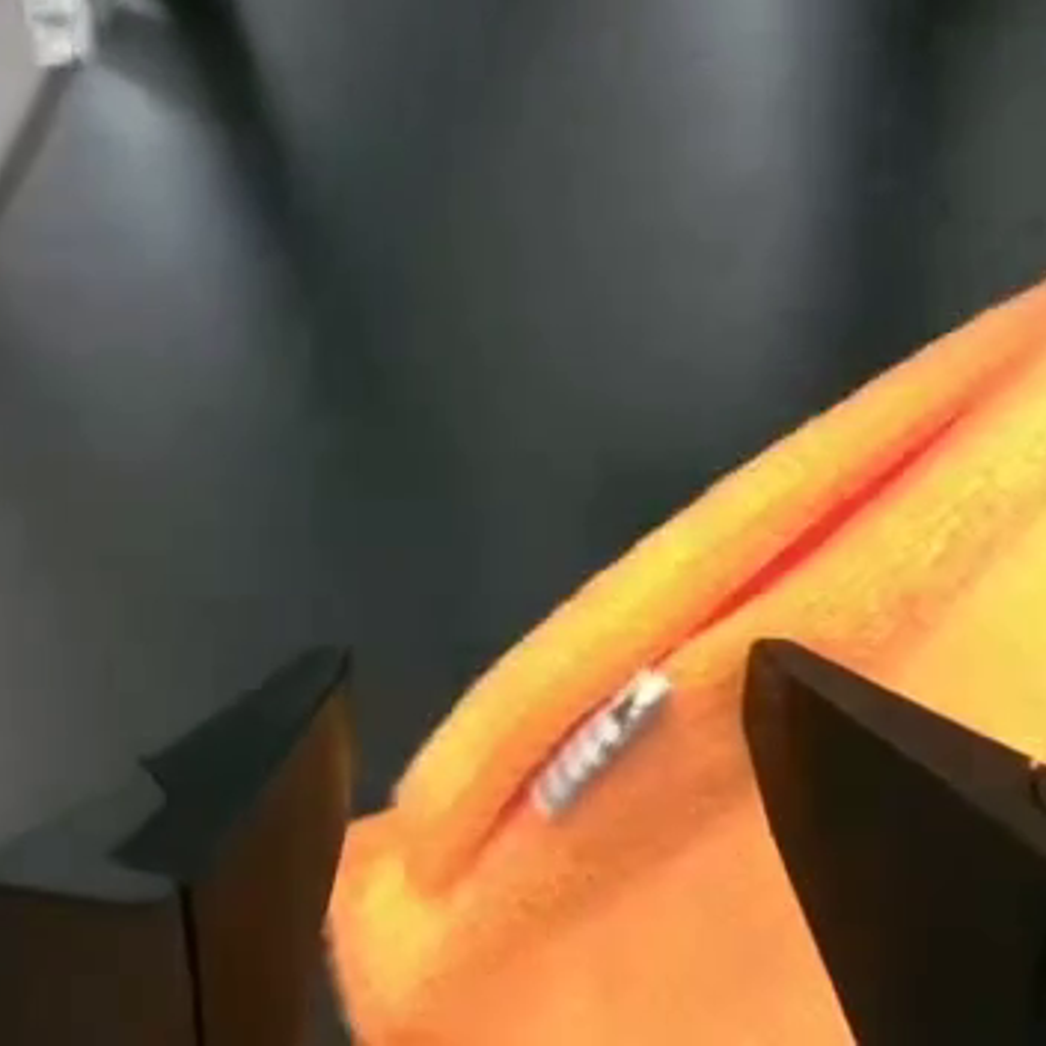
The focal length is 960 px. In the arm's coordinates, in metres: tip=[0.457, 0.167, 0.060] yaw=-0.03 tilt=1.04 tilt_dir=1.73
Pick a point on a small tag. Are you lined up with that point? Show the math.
Small tag: pixel (598, 756)
Going straight down, the gripper lands at: (566, 717)
Gap right in the image ≈ 0.003 m
Gap up in the image ≈ -0.003 m
Image right, in the arm's axes = (cos(yaw), sin(yaw)) = (cos(-0.03), sin(-0.03)) = (1.000, -0.030)
Image up, in the arm's axes = (-sin(yaw), cos(yaw)) = (0.030, 1.000)
Move = gap right · image right + gap up · image up = 0.003 · (1.000, -0.030) + (-0.003) · (0.030, 1.000) = (0.003, -0.003) m
Target = tip + move = (0.457, 0.167) + (0.003, -0.003) = (0.460, 0.164) m
Length of the move = √(0.003² + (-0.003)²) = 0.004 m
Lined up (within 0.02 m)? 0.004 < 0.02, so yes
